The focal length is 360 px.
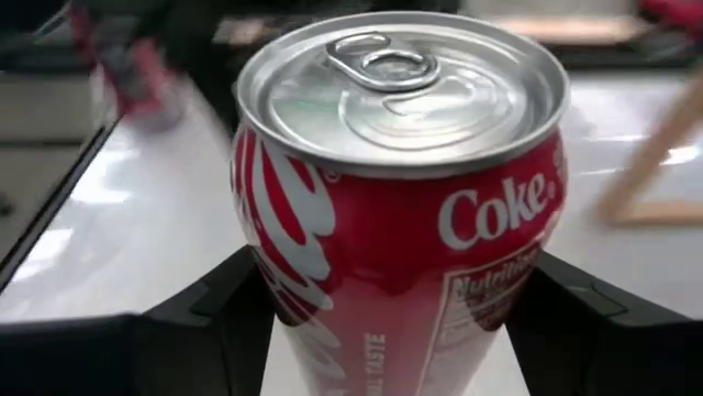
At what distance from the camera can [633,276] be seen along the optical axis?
0.268 metres

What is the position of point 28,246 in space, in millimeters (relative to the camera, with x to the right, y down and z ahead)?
(-258, 40, 282)

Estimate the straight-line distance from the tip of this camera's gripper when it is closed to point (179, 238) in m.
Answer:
0.235

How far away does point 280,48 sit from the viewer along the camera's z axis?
0.079 metres

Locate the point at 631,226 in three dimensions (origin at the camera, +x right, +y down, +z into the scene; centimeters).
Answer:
(23.8, 2.4, 30.2)

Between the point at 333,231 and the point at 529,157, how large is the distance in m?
0.036

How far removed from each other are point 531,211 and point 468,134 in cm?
1.7

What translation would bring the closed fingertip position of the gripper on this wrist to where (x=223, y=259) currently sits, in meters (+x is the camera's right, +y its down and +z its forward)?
(-0.110, 0.029, 0.166)

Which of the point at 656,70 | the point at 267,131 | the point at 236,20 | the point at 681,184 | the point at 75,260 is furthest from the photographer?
the point at 656,70

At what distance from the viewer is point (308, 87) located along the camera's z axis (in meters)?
0.073

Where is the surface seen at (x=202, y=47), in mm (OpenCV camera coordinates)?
(-63, -63, 151)

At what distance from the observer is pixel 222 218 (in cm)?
30.5

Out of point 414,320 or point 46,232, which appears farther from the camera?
point 46,232

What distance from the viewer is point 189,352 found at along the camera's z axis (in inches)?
2.31

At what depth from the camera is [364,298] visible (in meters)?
0.063

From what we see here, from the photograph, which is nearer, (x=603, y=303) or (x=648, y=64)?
(x=603, y=303)

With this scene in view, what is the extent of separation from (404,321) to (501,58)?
5.8 centimetres

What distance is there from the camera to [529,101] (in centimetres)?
6.8

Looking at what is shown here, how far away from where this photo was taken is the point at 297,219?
62mm

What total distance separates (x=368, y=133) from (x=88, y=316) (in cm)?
27.3

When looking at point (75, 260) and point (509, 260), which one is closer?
point (509, 260)

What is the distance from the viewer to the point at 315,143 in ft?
0.202

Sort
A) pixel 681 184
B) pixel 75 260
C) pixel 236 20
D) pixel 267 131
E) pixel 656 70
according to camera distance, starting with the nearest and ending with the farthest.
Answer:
pixel 267 131 → pixel 236 20 → pixel 75 260 → pixel 681 184 → pixel 656 70

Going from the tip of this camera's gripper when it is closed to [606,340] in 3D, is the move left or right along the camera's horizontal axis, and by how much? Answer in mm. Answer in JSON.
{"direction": "right", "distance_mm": 34}

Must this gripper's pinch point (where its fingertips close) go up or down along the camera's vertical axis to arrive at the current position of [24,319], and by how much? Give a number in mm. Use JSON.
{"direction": "down", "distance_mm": 64}

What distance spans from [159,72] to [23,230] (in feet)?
0.601

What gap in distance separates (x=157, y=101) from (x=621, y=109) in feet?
1.746
